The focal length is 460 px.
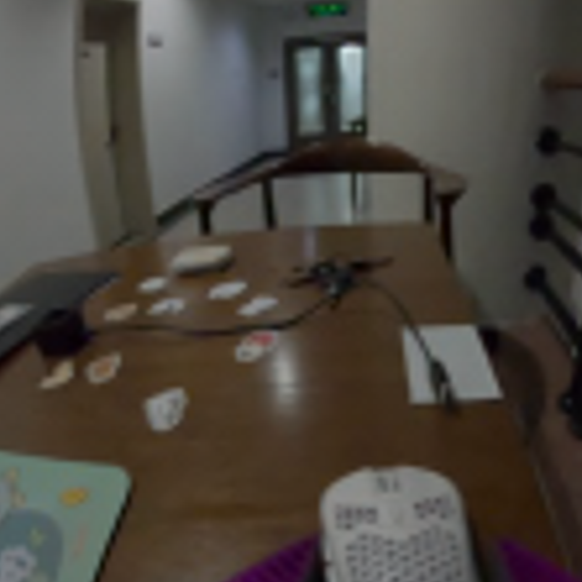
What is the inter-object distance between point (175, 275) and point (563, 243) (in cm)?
115.3

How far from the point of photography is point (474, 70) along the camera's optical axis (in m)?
1.228

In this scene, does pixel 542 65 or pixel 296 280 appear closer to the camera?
pixel 296 280

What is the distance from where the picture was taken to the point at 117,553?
0.659ft

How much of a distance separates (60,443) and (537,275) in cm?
149.4

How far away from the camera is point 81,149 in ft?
9.093

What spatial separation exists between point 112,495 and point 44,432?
0.112 metres

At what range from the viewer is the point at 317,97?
6.535m

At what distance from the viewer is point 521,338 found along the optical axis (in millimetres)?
1471

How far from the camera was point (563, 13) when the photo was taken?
1087 millimetres

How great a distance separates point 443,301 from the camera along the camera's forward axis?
417 mm

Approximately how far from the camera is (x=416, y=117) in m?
1.436

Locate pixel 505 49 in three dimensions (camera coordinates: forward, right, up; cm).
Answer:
(115.5, 58.4, 77.8)

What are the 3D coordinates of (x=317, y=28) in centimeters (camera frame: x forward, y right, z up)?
(608.7, 12.2, 398.4)

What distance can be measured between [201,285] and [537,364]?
1.220 meters

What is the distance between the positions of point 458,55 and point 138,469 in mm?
1423

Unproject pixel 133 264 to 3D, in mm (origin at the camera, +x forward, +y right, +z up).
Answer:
(639, -230, 45)

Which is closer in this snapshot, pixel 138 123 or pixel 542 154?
pixel 542 154

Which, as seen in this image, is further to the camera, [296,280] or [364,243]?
[364,243]

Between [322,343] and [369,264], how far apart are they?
16.8cm

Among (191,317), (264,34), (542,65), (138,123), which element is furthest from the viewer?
(264,34)

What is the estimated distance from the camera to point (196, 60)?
4.362m

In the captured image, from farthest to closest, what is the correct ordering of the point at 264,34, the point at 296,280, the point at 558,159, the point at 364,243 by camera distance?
the point at 264,34 → the point at 558,159 → the point at 364,243 → the point at 296,280
